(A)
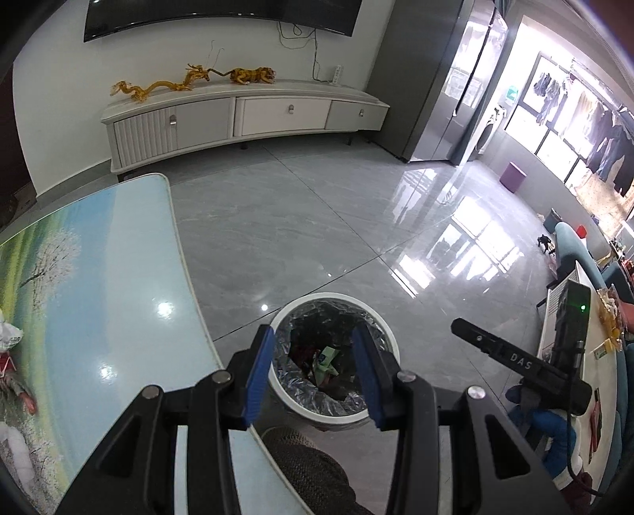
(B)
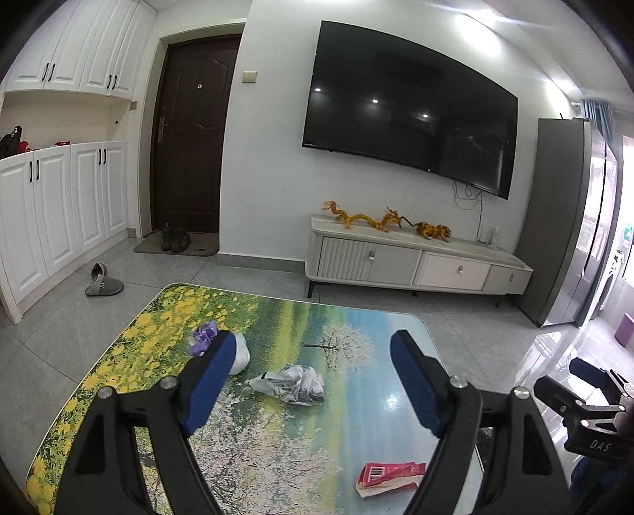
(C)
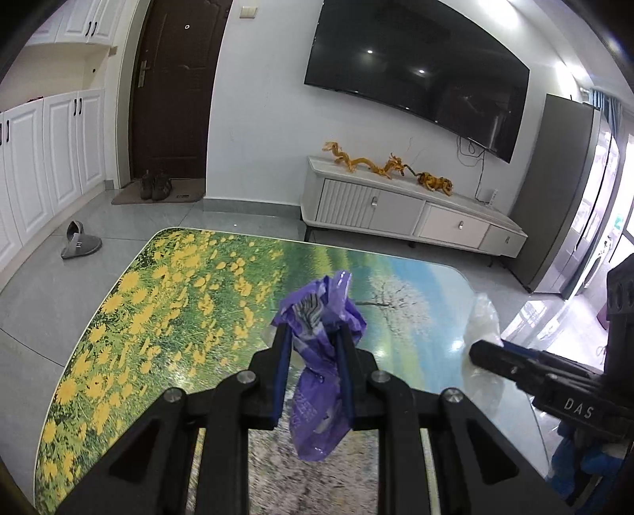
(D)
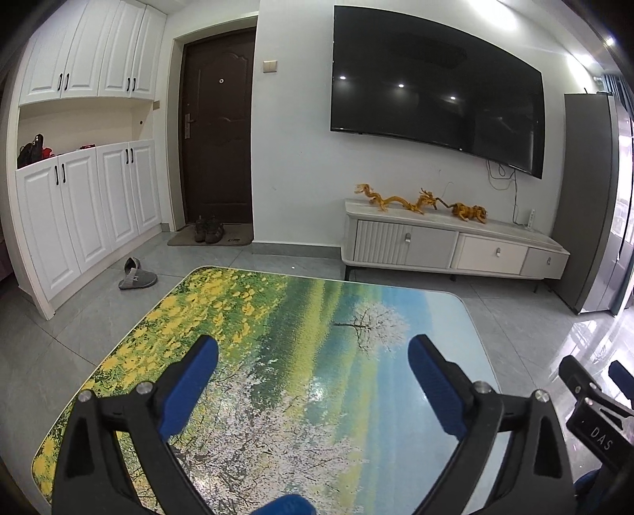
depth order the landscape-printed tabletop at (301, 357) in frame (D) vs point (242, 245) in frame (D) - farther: point (242, 245) in frame (D)
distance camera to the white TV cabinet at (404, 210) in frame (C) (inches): 48.1
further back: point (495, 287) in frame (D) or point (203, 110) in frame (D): point (203, 110) in frame (D)
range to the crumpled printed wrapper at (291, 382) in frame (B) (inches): 10.8
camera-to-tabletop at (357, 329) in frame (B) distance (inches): 17.5
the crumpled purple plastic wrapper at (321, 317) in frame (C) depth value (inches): 4.4
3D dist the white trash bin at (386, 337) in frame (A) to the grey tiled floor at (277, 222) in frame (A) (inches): 26.1
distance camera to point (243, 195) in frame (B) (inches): 56.0
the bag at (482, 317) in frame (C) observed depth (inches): 5.8
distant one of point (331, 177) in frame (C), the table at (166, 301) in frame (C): point (331, 177) in frame (C)
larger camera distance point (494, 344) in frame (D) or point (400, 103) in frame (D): point (400, 103) in frame (D)
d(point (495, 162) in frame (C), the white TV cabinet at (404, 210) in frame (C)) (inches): 40.6
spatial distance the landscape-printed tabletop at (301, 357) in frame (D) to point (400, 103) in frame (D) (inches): 53.5
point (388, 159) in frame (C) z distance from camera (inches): 51.7
